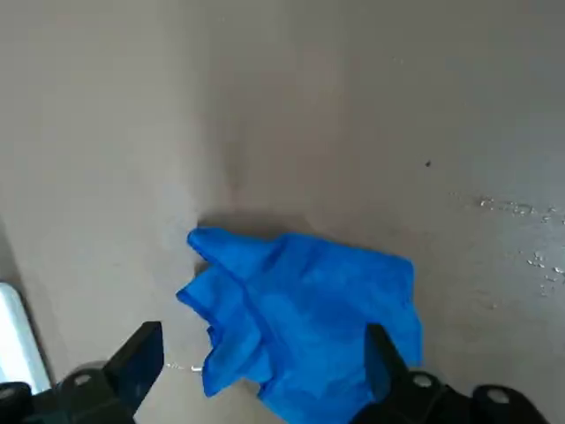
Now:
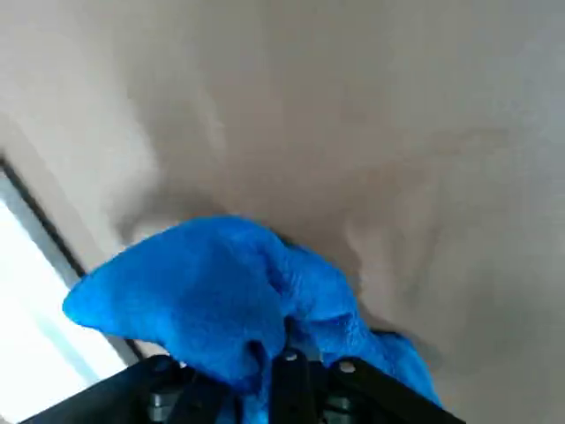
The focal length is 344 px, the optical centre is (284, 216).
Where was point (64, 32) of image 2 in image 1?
[78, 235]
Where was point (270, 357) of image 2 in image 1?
on the gripper
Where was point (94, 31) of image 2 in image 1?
[94, 236]
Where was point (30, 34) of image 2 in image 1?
[60, 234]
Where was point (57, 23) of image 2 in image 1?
[76, 230]
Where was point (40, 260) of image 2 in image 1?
[20, 362]
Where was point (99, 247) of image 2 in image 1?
[64, 356]
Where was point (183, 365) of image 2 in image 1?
on the gripper
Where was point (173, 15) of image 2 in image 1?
[139, 234]
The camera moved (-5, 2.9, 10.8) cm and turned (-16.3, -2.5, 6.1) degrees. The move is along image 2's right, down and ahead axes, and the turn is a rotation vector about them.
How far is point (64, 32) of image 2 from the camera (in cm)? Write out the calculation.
Same point in image 1: (78, 235)
Lens distortion: small
With the camera's turn undone = (78, 235) rotated by (16.3, 2.5, -6.1) degrees = (93, 158)
Shift in y = 158 − 32 = 126 px
Pixels from centre = 158 − 216 = -58 px
Depth = (focal length × move down − pixels from centre × move ahead) ÷ shift = (344 × 2.9 − (-58) × 10.8) ÷ 126 = (997.6 − (-626.4)) ÷ 126 = 1624 ÷ 126 = 12.9 cm
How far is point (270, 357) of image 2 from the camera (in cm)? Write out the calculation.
Same point in image 1: it moves with the camera, so can't triangulate
Depth by eye ≈ 11.1 cm
